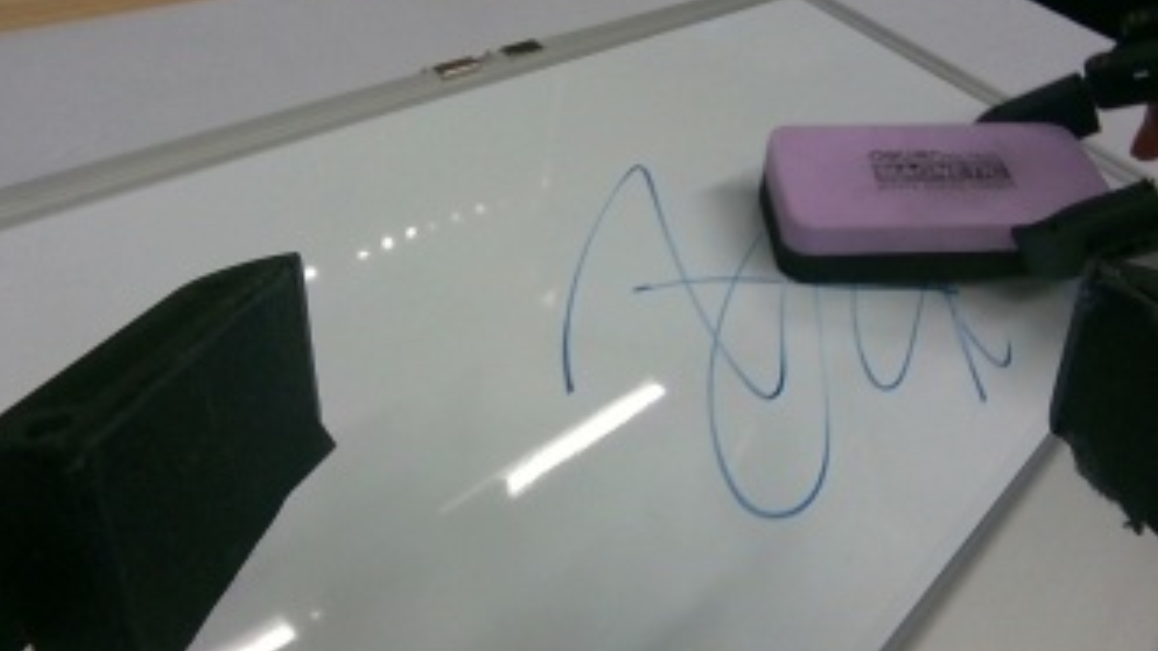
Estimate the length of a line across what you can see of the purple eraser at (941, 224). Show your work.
Actual size ≈ 5.5 cm
Edge pixels: (941, 124), (941, 281)
Size in pixels = 281 - 124 = 157 px
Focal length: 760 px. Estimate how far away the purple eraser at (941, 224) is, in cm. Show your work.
Distance from the camera = focal length × actual size / size in pixels = 760 × 5.5 / 157 = 26.6 cm
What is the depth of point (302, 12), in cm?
34.2
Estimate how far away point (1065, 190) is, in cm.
24.6
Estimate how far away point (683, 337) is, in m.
0.229
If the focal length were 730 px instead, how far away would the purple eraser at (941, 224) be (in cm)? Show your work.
Distance from the camera = focal length × actual size / size in pixels = 730 × 5.5 / 157 = 25.6 cm
